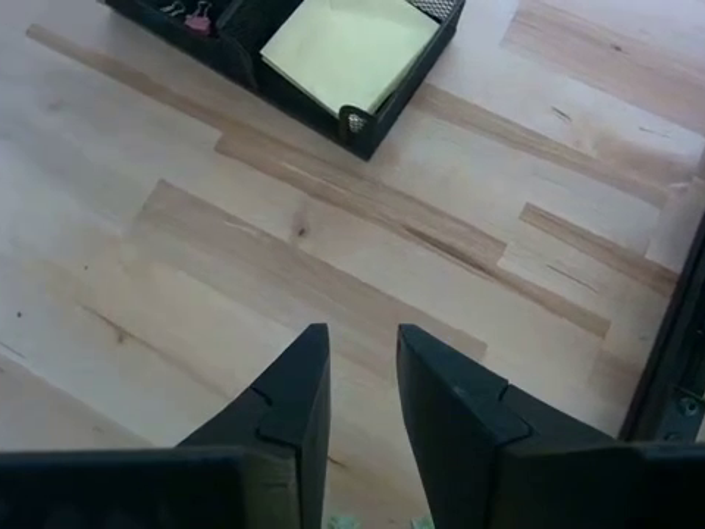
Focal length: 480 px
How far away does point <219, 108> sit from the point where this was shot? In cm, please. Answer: 29.8 cm
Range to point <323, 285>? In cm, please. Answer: 27.9 cm
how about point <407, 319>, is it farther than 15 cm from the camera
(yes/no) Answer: yes
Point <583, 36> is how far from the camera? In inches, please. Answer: 12.4 in
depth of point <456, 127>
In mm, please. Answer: 301 mm
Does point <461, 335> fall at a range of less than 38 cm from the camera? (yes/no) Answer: yes
